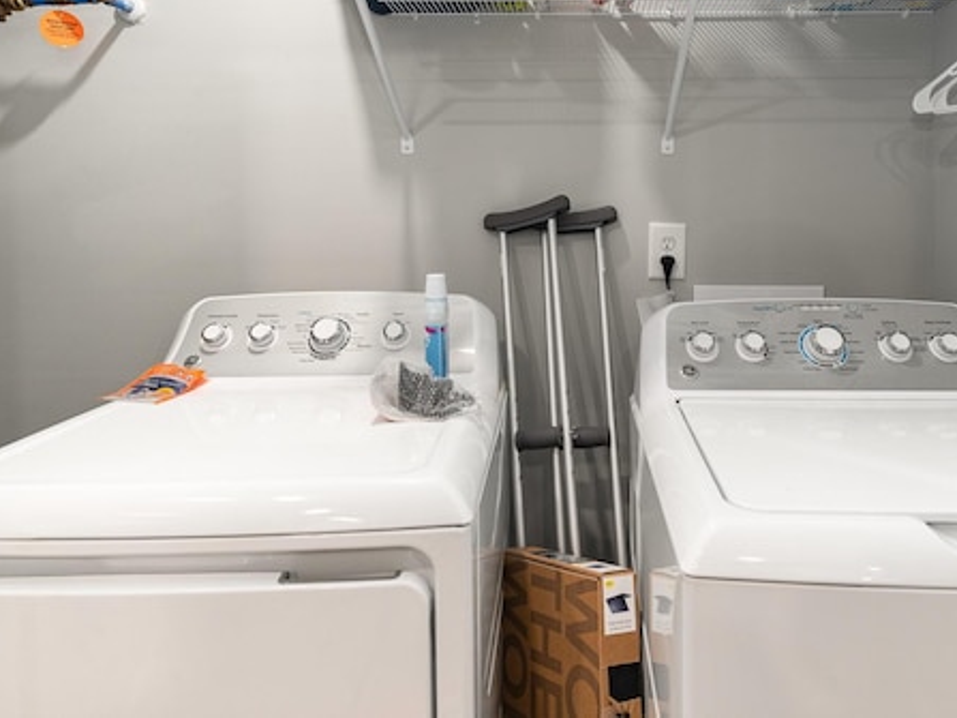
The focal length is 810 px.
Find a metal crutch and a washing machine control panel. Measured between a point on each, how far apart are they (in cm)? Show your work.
Metal crutch: pixel (529, 440), depth: about 155.0 cm
Washing machine control panel: pixel (829, 343), depth: about 135.7 cm
Difference across the image: about 55.0 cm
Depth difference = 155.0 - 135.7 = 19.3 cm
Distance = sqrt(difference across the image^2 + depth difference^2) = sqrt(55.0^2 + 19.3^2) = 58.3 cm
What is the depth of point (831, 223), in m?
1.707
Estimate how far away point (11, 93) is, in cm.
168.5
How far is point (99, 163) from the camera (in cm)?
170.0
